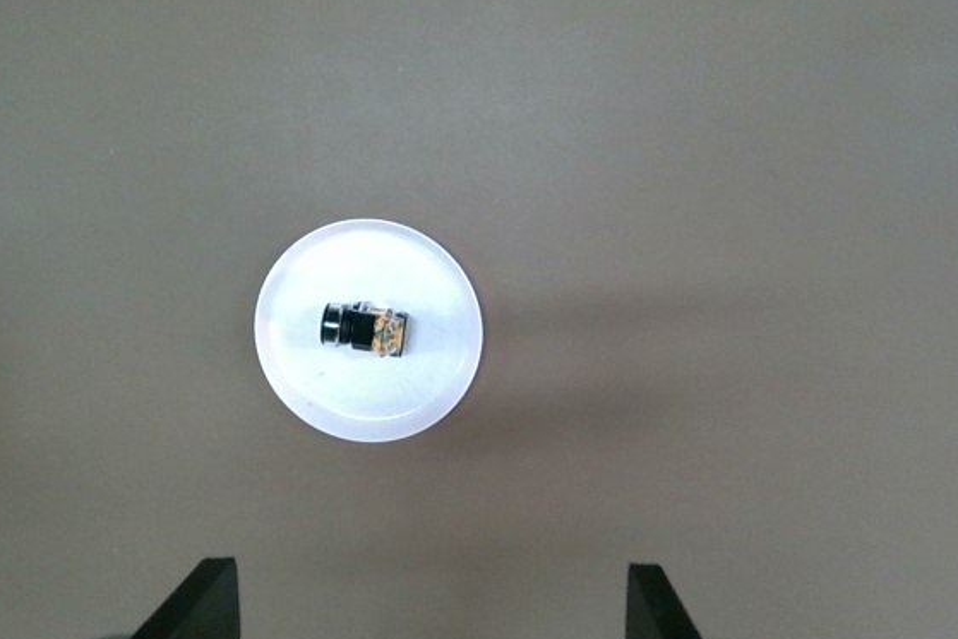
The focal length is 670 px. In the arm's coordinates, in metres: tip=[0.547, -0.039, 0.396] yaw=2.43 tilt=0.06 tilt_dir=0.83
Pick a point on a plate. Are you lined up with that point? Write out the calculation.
Plate: pixel (362, 396)
Where the gripper would land: (465, 330)
Offset right in the picture ≈ -0.089 m
Offset up in the picture ≈ -0.057 m
Picture right, in the arm's axes = (cos(yaw), sin(yaw)) = (cos(2.43), sin(2.43)) = (-0.757, 0.653)
Picture up, in the arm's axes = (-sin(yaw), cos(yaw)) = (-0.653, -0.757)
Move = offset right * picture right + offset up * picture up = -0.089 * (-0.757, 0.653) + (-0.057) * (-0.653, -0.757) = (0.105, -0.015) m
New position = tip + move = (0.547, -0.039) + (0.105, -0.015) = (0.652, -0.054) m
Length of the move = sqrt(0.105^2 + (-0.015)^2) = 0.106 m
Lined up (within 0.02 m)? 0.106 >= 0.02, so no
